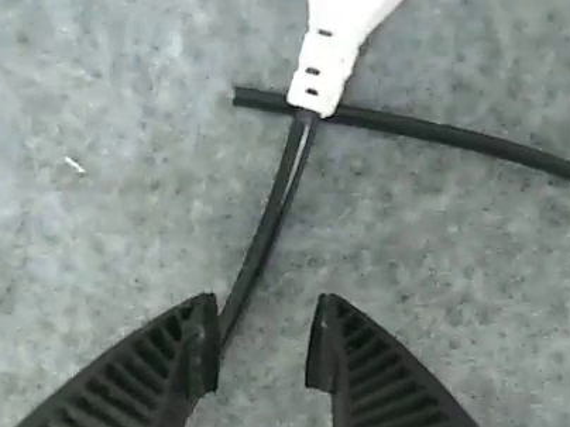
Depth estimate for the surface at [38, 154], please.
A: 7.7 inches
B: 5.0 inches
B: 5.0 inches
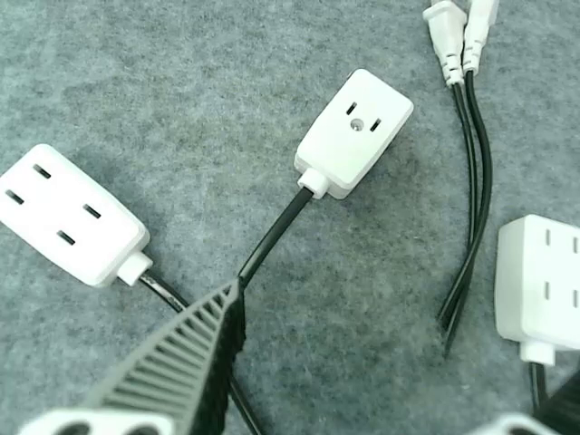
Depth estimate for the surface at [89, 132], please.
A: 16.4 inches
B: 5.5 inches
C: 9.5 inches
B: 5.5 inches
